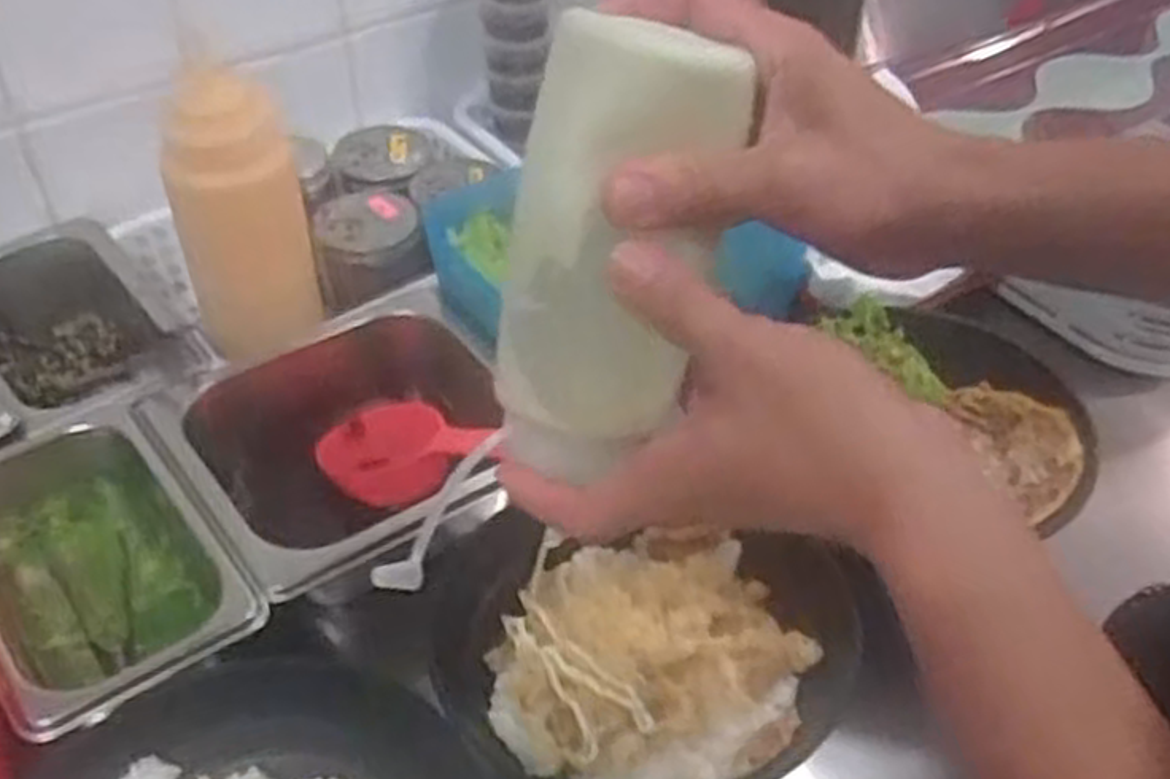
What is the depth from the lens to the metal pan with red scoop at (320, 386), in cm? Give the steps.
Opposite edges: (193, 501), (490, 374)
Actual size across the view ≈ 17.3 cm
Size in pixels = √((490 - 193)² + (501 - 374)²) = 323 px
Focal length ≈ 1170 px
Distance from the camera = focal length × actual size / size in pixels = 1170 × 17.3 / 323 = 62.7 cm
